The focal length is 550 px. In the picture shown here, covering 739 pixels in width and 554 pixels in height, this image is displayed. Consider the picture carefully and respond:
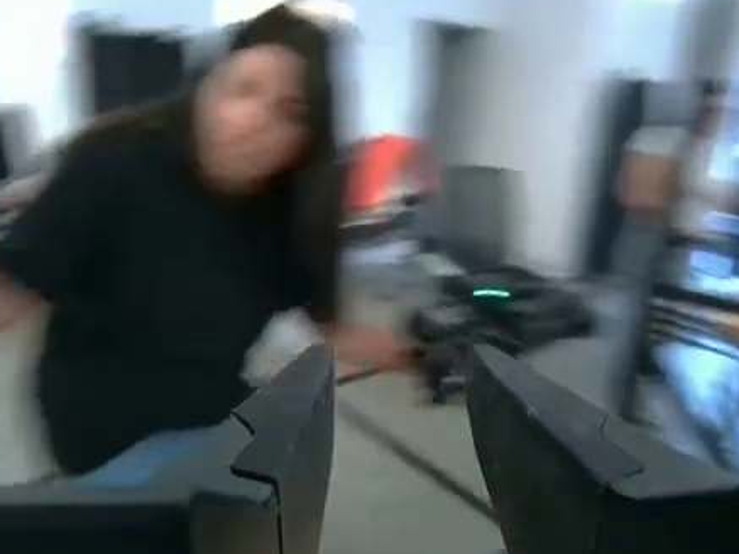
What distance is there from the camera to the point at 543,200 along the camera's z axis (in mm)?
3996

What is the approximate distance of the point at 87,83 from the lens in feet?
10.470

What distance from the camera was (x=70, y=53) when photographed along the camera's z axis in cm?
320.8

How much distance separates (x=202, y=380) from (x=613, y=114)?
3.663 metres

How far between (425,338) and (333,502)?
1.385m

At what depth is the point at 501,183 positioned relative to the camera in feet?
7.675

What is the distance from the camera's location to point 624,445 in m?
0.067

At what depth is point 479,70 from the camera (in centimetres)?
419.0

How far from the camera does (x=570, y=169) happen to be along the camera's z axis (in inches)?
153.39

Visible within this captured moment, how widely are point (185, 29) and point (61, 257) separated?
3.254 meters

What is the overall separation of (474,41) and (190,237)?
3.966 metres

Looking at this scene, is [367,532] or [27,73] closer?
[367,532]

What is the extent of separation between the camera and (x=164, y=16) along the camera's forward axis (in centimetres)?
341.2

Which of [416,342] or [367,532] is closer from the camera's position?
[416,342]

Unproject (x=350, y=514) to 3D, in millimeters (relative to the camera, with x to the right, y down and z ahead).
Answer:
(-70, 879, 2033)

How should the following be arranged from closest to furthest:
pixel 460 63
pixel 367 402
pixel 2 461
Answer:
pixel 2 461 < pixel 367 402 < pixel 460 63

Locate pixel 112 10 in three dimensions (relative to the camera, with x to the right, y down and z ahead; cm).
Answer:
(-155.6, -161.0, 330.9)

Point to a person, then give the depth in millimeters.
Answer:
(154, 271), 743 millimeters
